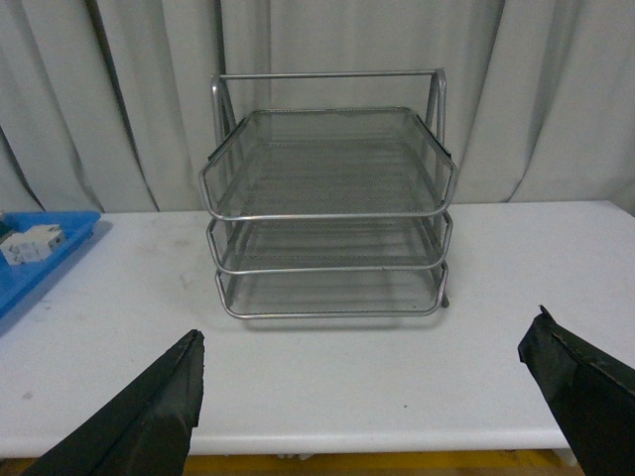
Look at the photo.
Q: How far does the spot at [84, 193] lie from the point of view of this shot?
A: 72.9 cm.
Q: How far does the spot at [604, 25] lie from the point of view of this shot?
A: 55.2 cm.
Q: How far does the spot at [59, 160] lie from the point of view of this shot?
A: 68.3 cm.
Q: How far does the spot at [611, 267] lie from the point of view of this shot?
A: 56.3 cm.
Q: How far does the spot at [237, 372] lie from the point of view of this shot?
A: 42.5 cm.
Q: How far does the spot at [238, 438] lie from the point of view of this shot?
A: 36.0 cm.
